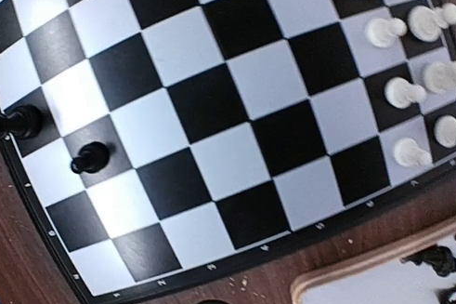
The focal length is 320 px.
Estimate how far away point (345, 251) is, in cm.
18.4
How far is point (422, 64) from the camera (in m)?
0.141
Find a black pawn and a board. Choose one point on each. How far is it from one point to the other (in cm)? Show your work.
Black pawn: at (93, 157), depth ≈ 15.2 cm
Board: at (225, 71), depth ≈ 14.9 cm
Difference across the image ≈ 7.8 cm
Depth difference = 15.2 − 14.9 = 0.3 cm
Distance = √(difference across the image² + depth difference²) = √(7.8² + 0.3²) = 7.8 cm
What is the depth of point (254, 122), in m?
0.154
